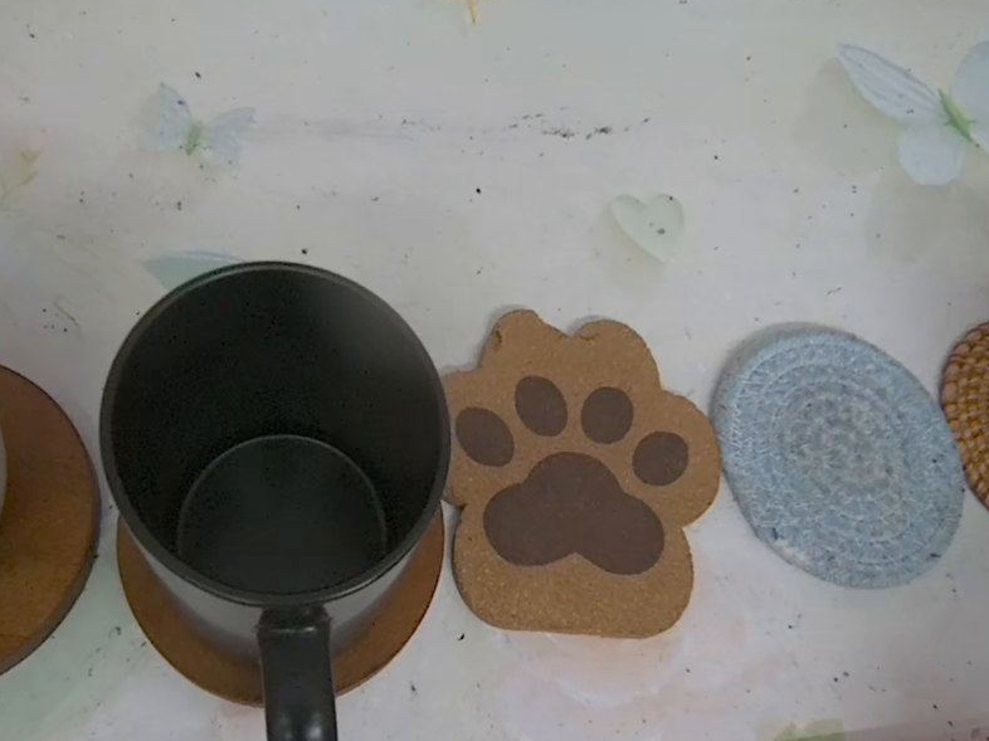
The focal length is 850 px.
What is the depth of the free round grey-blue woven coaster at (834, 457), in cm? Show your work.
Physical span ≈ 11.0 cm
Edge pixels: (780, 326), (896, 587)
Span in pixels = √((896 − 780)² + (587 − 326)²) = 286 px
Distance = focal length × physical span ÷ span in pixels = 850 × 11.0 ÷ 286 = 32.7 cm
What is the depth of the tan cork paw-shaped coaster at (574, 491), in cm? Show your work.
Physical span ≈ 11.4 cm
Edge pixels: (582, 327), (582, 633)
Span in pixels = 633 − 327 = 306 px
Distance = focal length × physical span ÷ span in pixels = 850 × 11.4 ÷ 306 = 31.7 cm
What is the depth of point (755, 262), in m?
0.375
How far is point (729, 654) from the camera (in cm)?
31.2
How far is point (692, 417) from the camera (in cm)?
33.5
